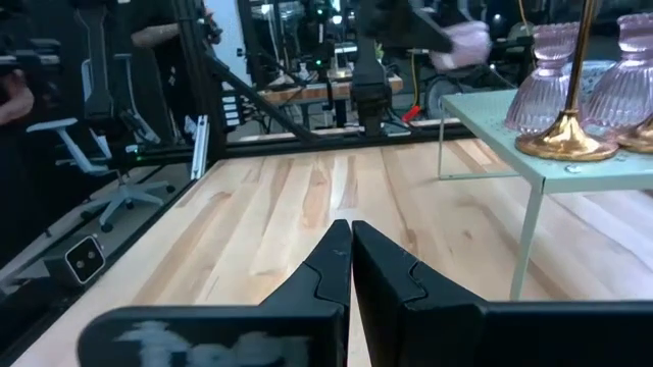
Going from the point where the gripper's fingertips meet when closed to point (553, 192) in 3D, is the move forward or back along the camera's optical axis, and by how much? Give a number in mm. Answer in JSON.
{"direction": "forward", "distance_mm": 111}

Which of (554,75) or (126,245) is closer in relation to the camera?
(554,75)

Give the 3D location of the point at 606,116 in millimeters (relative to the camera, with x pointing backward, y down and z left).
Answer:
(-295, -59, -252)

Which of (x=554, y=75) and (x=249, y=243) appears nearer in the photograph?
(x=554, y=75)

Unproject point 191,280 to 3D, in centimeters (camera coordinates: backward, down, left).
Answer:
(-37.4, 11.2, 15.1)

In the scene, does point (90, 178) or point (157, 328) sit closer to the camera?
point (157, 328)

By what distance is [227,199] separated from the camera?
56.5 centimetres

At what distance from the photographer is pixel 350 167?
0.638 metres

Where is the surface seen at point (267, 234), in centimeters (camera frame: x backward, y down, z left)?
(-44.7, 7.1, 7.7)

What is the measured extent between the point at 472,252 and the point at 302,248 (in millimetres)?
197

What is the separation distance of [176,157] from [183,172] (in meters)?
0.106

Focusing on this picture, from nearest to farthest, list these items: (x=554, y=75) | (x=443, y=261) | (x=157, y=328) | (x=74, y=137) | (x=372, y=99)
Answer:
(x=157, y=328) < (x=554, y=75) < (x=443, y=261) < (x=372, y=99) < (x=74, y=137)

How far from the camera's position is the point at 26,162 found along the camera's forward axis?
202.2 centimetres

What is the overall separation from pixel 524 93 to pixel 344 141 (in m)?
0.453

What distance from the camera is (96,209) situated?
2.420m

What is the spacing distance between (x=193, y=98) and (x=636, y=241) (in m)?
0.749

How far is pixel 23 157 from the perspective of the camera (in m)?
2.007

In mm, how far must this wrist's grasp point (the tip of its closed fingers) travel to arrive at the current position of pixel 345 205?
392

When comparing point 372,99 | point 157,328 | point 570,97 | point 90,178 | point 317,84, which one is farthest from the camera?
point 90,178

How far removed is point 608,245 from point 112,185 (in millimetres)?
3174

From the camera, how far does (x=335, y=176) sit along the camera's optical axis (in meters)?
0.604

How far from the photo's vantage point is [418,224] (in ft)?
1.408

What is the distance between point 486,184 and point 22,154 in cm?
256.8

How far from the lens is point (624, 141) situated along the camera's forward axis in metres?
0.246

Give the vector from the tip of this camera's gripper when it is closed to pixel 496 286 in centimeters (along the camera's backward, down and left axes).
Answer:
(-20.8, 8.2, -15.4)

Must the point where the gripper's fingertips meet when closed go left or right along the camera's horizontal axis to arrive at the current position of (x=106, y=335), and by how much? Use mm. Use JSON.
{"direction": "left", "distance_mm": 33}

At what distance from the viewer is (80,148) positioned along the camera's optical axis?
2.073 metres
